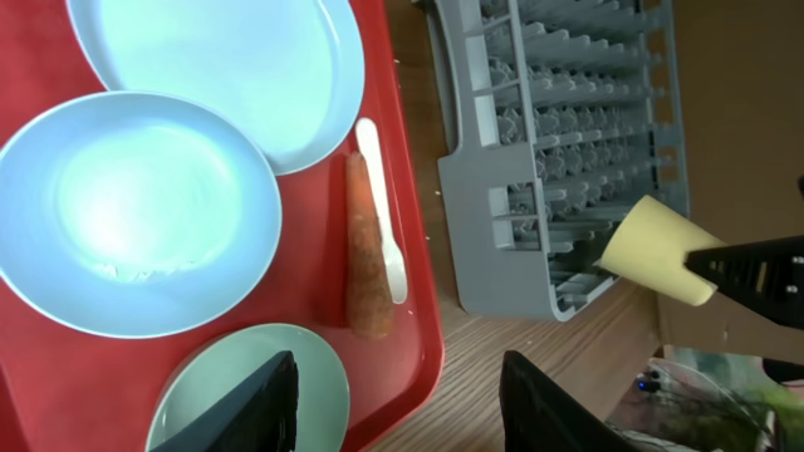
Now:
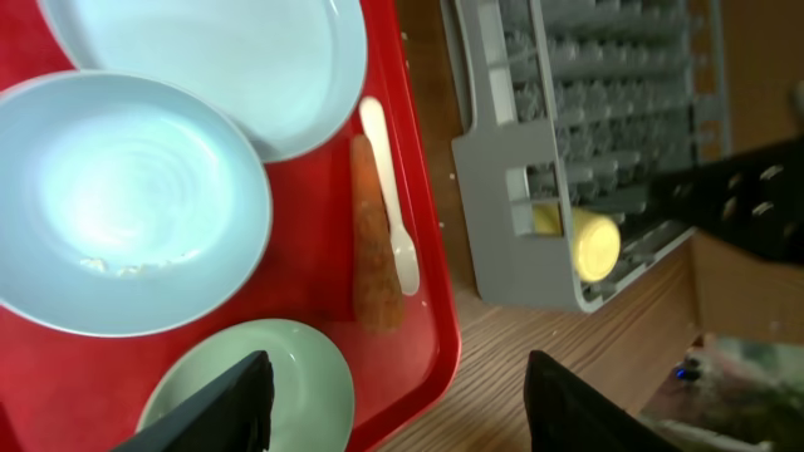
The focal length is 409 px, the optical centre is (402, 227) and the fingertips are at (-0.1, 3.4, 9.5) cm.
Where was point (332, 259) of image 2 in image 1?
[327, 268]
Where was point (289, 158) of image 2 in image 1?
[291, 172]
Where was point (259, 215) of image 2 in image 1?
[270, 225]
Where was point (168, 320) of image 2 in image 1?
[183, 323]
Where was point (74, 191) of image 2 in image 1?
[91, 200]
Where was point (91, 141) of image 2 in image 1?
[108, 153]
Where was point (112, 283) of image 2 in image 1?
[124, 287]
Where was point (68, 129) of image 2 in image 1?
[89, 143]
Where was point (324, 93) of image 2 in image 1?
[324, 113]
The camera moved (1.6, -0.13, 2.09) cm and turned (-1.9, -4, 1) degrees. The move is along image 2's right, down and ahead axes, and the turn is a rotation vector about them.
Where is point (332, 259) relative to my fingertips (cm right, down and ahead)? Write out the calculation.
In image 1: (327, 268)
Lens distortion: small
Without the rotation = (327, 268) rotated by (1.9, 4, -1) degrees = (357, 255)
Shift in x = 357 − 332 = 25 px
Pixels from centre = 357 − 402 = -45 px
Depth = (focal length × move right − pixels from centre × move ahead) ÷ shift = (409 × 1.6 − (-45) × 2.09) ÷ 25 = (654.4 − (-94.05)) ÷ 25 = 748.45 ÷ 25 = 29.9 cm
Right of the camera = (x − centre x) × depth ÷ focal length = (332 − 402) × 29.9 ÷ 409 = -5.1 cm
Down from the camera = (y − centre y) × depth ÷ focal length = (259 − 227) × 29.9 ÷ 409 = 2.3 cm
From the fingertips = (right, down, depth) − fingertips = (-5.1, 2.3, 29.9) − (-0.1, 3.4, 9.5) = (-5.0, -1.1, 20.4) cm
Would closing now pinch that exact spot? no
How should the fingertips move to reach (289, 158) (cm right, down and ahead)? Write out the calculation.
In image 1: (291, 172)
Lens distortion: small
Without the rotation = (291, 172) rotated by (1.9, 4, -1) degrees = (320, 161)
Shift in x = 320 − 289 = 31 px
Pixels from centre = 320 − 402 = -82 px
Depth = (focal length × move right − pixels from centre × move ahead) ÷ shift = (409 × 1.6 − (-82) × 2.09) ÷ 31 = (654.4 − (-171.38)) ÷ 31 = 825.78 ÷ 31 = 26.6 cm
Right of the camera = (x − centre x) × depth ÷ focal length = (289 − 402) × 26.6 ÷ 409 = -7.3 cm
Down from the camera = (y − centre y) × depth ÷ focal length = (158 − 227) × 26.6 ÷ 409 = -4.5 cm
From the fingertips = (right, down, depth) − fingertips = (-7.3, -4.5, 26.6) − (-0.1, 3.4, 9.5) = (-7.2, -7.9, 17.1) cm
Would closing now pinch that exact spot? no
